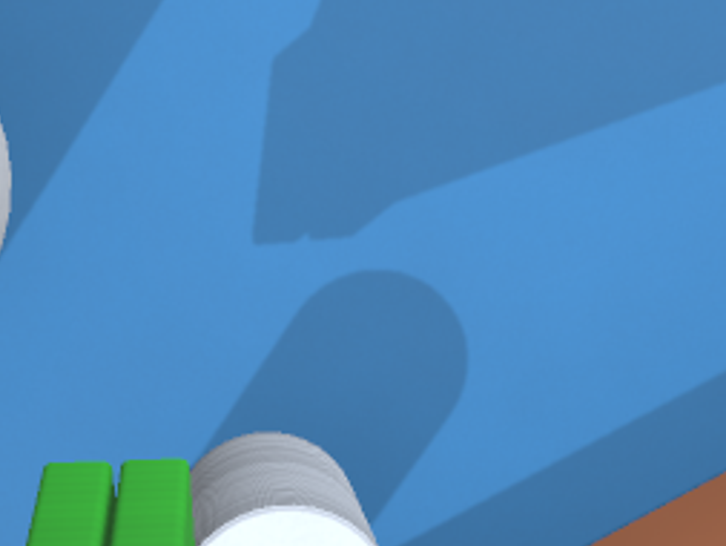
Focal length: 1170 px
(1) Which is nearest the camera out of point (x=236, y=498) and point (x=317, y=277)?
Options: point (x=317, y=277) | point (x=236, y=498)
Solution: point (x=236, y=498)
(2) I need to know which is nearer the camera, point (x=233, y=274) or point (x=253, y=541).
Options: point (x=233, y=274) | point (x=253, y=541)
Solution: point (x=253, y=541)
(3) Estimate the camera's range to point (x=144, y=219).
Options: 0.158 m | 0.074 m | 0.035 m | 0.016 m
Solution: 0.158 m
